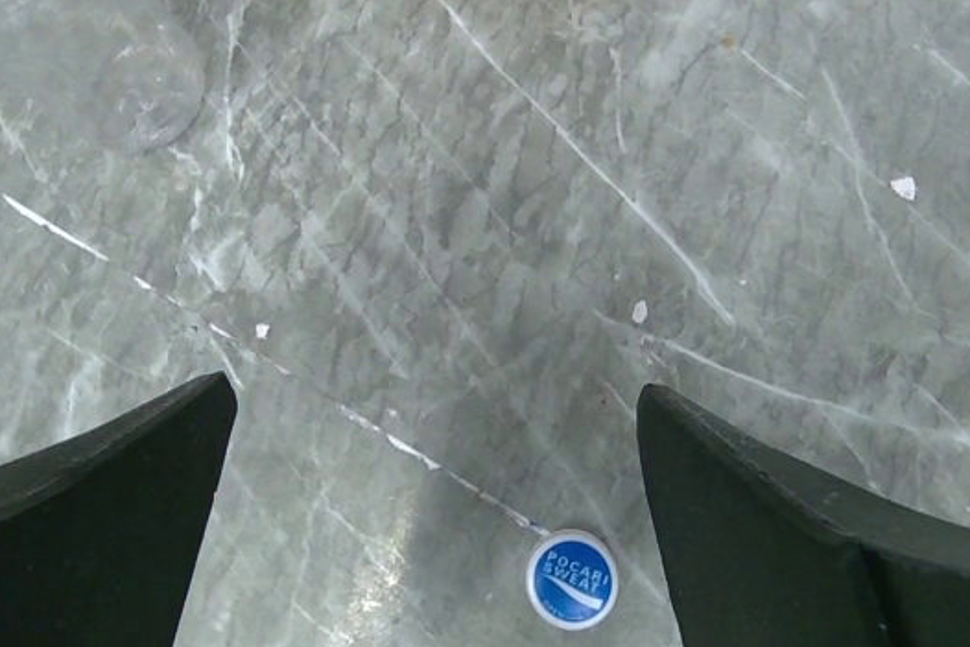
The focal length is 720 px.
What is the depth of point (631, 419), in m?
0.252
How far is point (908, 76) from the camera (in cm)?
27.0
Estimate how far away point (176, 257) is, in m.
0.292
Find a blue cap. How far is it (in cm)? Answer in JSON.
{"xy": [572, 579], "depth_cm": 22.7}
